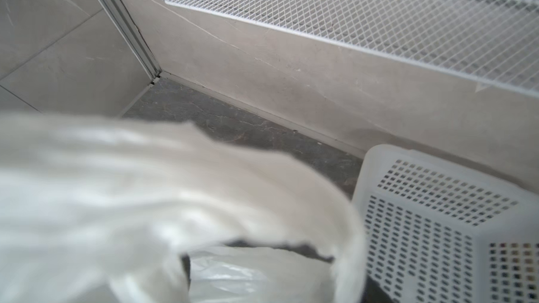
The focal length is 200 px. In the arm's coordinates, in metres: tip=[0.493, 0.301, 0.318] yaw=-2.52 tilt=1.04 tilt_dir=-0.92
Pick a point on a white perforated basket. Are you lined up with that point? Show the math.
White perforated basket: at (466, 236)
Where the gripper would land if lowered vertically: (275, 278)
Offset right in the picture ≈ 0.338 m
Offset up in the picture ≈ 0.059 m
Picture right, in the arm's axes = (cos(yaw), sin(yaw)) = (cos(-2.52), sin(-2.52)) = (-0.813, -0.582)
Picture up, in the arm's axes = (-sin(yaw), cos(yaw)) = (0.582, -0.813)
Move = offset right * picture right + offset up * picture up = 0.338 * (-0.813, -0.582) + 0.059 * (0.582, -0.813) = (-0.240, -0.245) m
Target = tip + move = (0.493, 0.301) + (-0.240, -0.245) = (0.253, 0.056) m
Length of the move = sqrt((-0.240)^2 + (-0.245)^2) = 0.343 m
Lined up (within 0.02 m)? 0.343 >= 0.02, so no
